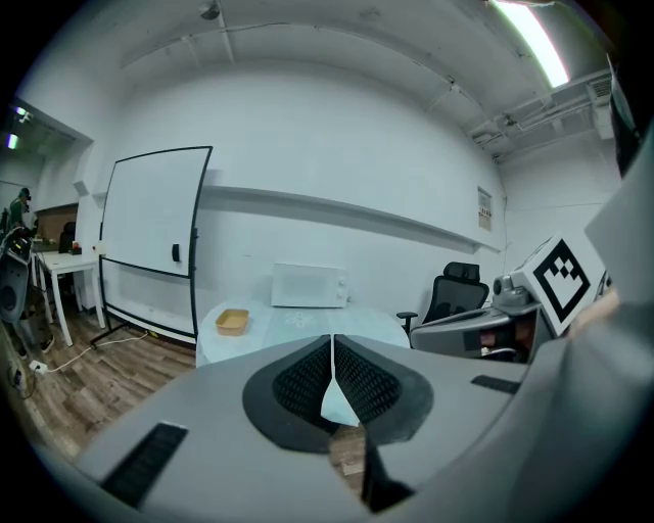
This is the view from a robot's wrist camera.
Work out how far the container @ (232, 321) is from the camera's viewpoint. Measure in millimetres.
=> 589
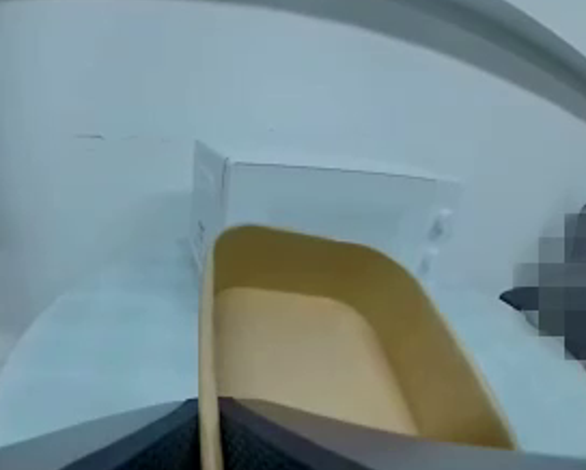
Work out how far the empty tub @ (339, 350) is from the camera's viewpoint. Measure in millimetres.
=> 171
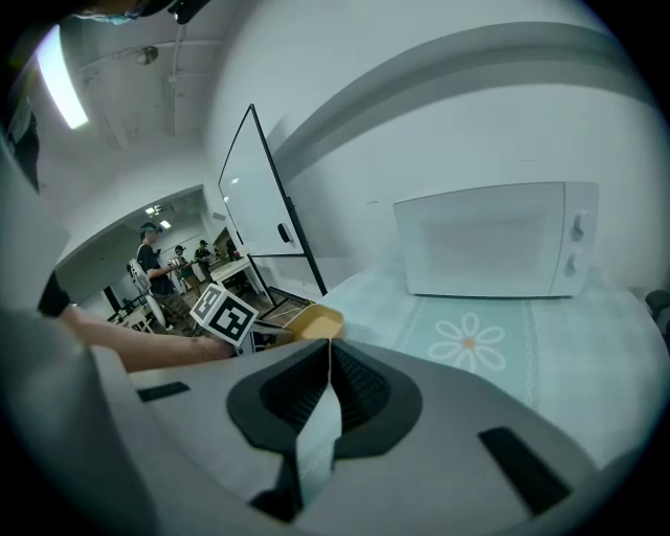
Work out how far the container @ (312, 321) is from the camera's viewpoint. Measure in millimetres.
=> 374
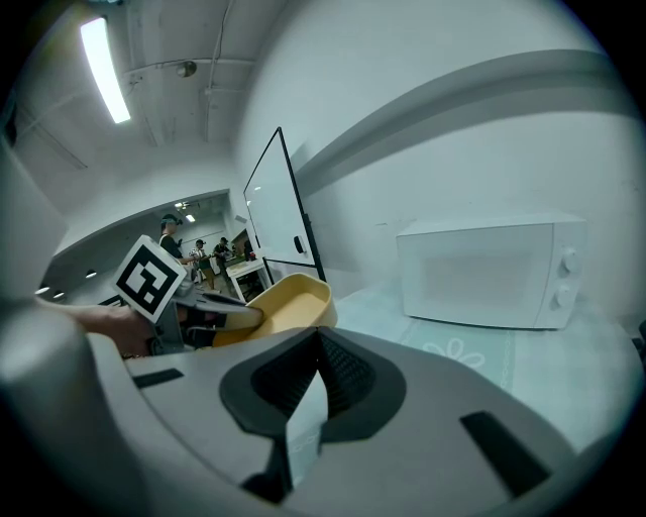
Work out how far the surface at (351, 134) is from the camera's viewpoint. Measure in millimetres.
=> 643
